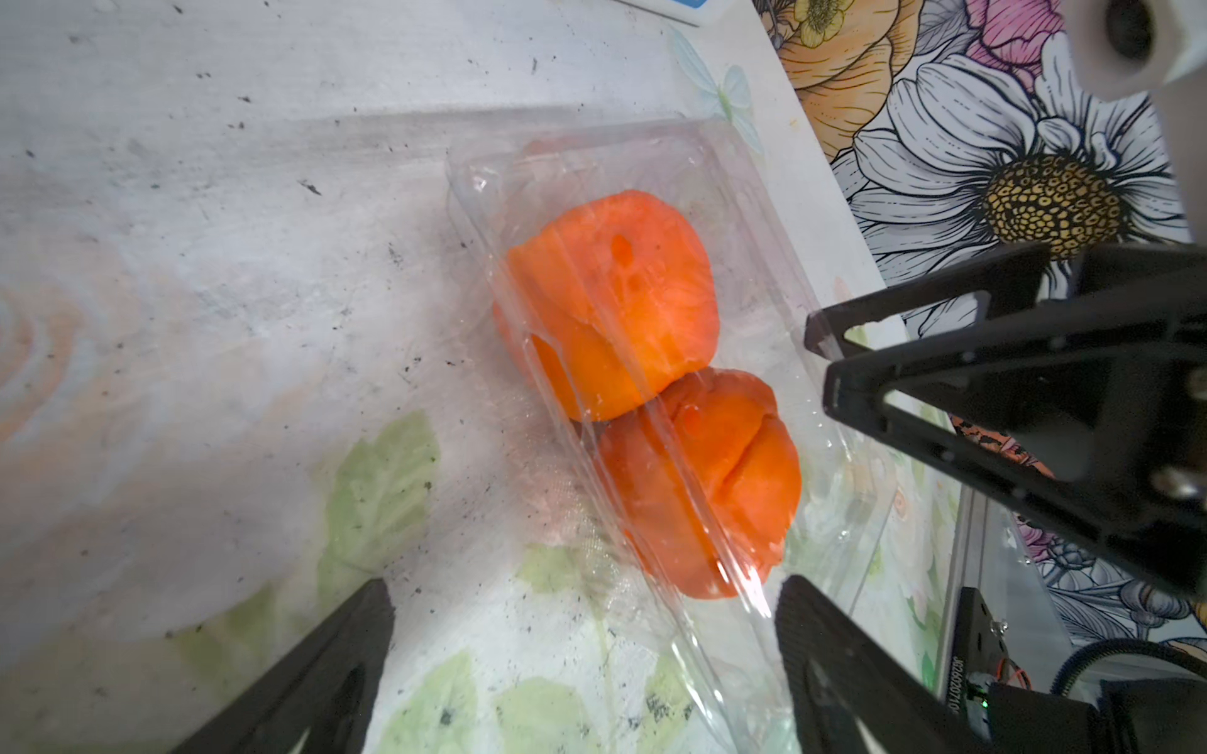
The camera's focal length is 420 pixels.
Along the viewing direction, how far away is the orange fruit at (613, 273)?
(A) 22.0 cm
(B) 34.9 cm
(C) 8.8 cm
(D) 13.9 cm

D

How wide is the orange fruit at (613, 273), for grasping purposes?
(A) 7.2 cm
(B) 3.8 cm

A

